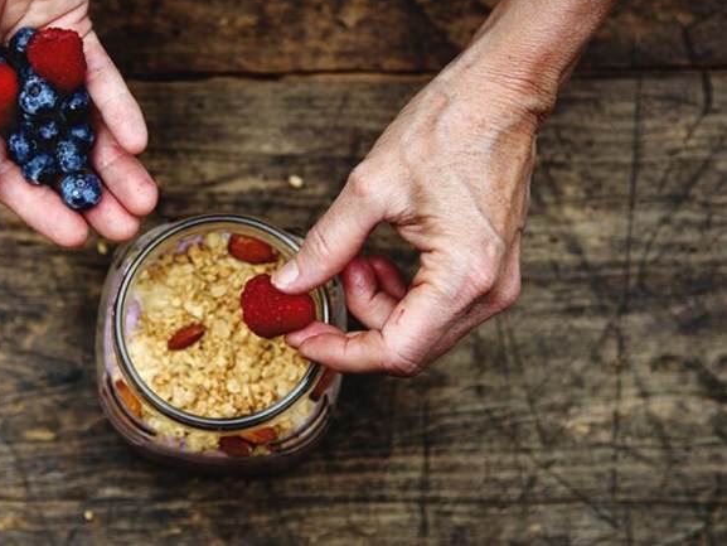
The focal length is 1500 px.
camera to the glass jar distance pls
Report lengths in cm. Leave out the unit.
44.8
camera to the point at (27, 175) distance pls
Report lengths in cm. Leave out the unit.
46.9
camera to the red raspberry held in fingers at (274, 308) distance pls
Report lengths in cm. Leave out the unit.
43.7
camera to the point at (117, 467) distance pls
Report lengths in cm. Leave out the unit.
51.5
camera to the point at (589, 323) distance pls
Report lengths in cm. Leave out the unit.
52.2
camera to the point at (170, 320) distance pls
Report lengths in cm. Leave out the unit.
46.1
